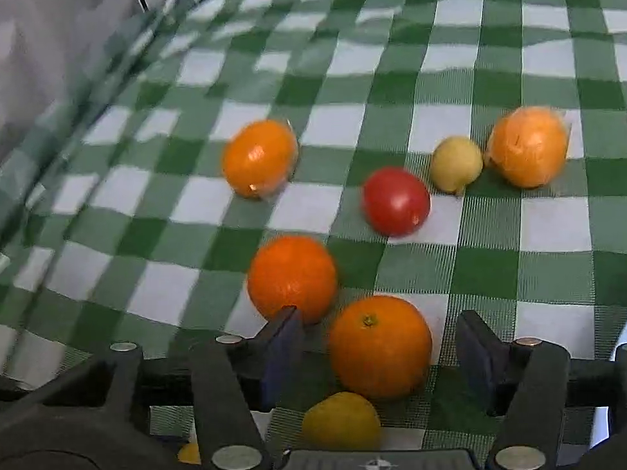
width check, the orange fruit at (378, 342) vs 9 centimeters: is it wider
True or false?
false
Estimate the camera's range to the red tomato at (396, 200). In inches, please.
8.5 inches
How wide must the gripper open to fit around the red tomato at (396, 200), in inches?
1.2 inches
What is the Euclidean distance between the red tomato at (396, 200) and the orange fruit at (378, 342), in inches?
2.9 inches
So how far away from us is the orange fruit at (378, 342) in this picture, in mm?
163 millimeters
